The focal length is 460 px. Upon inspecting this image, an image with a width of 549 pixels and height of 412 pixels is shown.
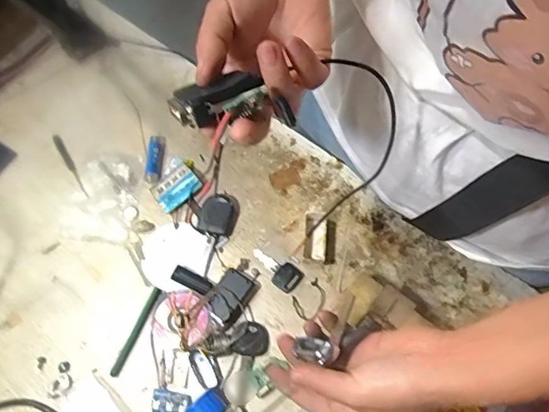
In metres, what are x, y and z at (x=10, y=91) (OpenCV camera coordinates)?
(-0.291, -0.127, 0.504)

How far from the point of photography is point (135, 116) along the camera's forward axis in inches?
19.25

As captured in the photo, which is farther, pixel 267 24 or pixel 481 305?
pixel 481 305

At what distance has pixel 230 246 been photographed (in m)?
0.44

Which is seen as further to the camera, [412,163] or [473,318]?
[473,318]

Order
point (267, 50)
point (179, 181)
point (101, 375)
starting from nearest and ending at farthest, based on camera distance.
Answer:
point (267, 50), point (101, 375), point (179, 181)

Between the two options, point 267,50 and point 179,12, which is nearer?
point 267,50

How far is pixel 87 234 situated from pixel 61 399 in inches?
5.91

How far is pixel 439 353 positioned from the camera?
279 millimetres

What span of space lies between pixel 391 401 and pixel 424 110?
0.19 metres

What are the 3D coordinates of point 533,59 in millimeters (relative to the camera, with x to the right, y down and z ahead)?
(100, -56, 177)

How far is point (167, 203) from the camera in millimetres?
447

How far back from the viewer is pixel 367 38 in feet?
1.09

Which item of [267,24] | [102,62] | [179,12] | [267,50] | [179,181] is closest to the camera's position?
[267,50]

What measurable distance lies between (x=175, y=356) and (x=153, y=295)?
0.06 m

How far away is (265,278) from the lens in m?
0.42

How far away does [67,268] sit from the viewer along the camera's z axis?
440mm

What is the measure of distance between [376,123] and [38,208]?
1.102 ft

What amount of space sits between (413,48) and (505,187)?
10.7 centimetres

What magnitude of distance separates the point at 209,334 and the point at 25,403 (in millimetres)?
167

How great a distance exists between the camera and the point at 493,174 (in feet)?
0.98

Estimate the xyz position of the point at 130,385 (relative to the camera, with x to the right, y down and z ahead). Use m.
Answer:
(-0.125, 0.156, 0.396)

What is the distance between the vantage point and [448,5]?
19.4 cm
